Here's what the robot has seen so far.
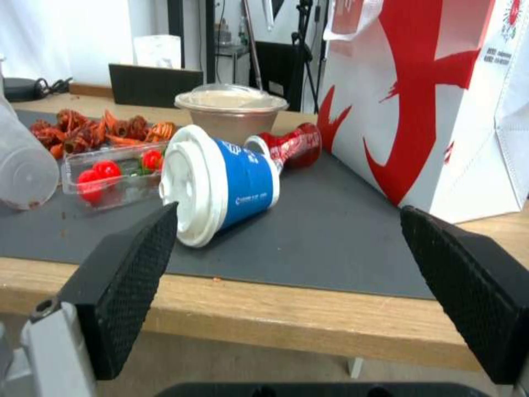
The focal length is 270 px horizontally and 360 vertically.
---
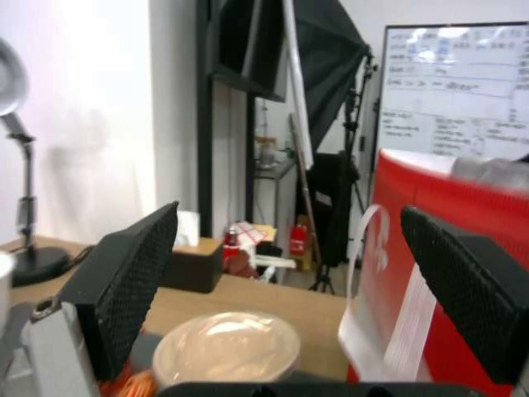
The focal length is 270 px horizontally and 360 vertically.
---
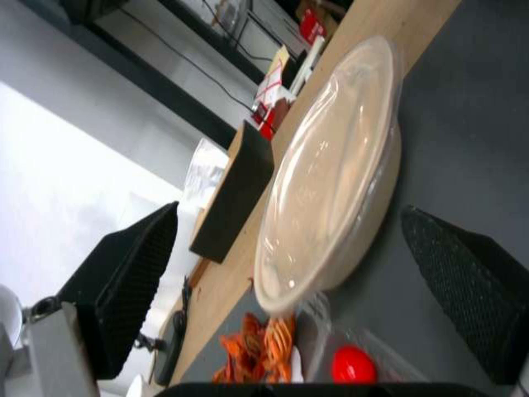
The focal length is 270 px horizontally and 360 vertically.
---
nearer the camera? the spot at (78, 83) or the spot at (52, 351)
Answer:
spot at (52, 351)
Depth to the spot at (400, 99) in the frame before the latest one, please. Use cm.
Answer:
200.4
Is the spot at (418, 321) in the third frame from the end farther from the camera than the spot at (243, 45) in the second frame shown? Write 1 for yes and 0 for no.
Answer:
0
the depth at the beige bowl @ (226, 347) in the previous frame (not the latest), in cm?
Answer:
42.7
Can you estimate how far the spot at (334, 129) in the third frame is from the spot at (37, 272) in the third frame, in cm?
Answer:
94.8
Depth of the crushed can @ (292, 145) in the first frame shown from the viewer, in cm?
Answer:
41.1
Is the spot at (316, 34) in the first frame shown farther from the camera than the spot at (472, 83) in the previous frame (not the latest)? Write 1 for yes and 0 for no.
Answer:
1
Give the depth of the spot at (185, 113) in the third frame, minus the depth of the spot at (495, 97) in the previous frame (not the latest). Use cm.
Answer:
-115.4
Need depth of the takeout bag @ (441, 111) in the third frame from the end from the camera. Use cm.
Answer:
30.7
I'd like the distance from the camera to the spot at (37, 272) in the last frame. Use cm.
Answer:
80.1
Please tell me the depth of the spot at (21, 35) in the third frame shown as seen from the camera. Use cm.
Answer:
57.8
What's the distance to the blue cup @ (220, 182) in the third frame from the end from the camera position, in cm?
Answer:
24.1
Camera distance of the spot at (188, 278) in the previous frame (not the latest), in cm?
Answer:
64.4
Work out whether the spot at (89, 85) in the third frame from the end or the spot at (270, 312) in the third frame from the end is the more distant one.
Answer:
spot at (89, 85) in the third frame from the end
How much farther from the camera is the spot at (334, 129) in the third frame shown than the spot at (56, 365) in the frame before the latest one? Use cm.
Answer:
21.2
